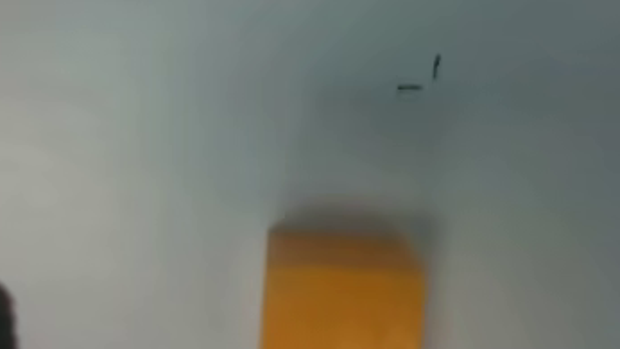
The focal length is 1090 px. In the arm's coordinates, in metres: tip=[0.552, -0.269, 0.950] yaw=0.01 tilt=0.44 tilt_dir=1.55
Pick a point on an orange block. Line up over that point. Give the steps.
Orange block: at (344, 301)
Going straight down, the gripper lands at: (319, 178)
Error right in the picture: about 0.006 m
Error up in the picture: about -0.028 m
Picture right, in the arm's axes = (cos(yaw), sin(yaw)) = (cos(0.01), sin(0.01)) = (1.000, 0.010)
Picture up, in the arm's axes = (-sin(yaw), cos(yaw)) = (-0.010, 1.000)
Move = error right * picture right + error up * picture up = 0.006 * (1.000, 0.010) + (-0.028) * (-0.010, 1.000) = (0.006, -0.028) m
New position = tip + move = (0.552, -0.269) + (0.006, -0.028) = (0.558, -0.297) m
Length of the move = sqrt(0.006^2 + (-0.028)^2) = 0.029 m
Lined up to begin with (within 0.02 m)? 0.029 >= 0.02, so no
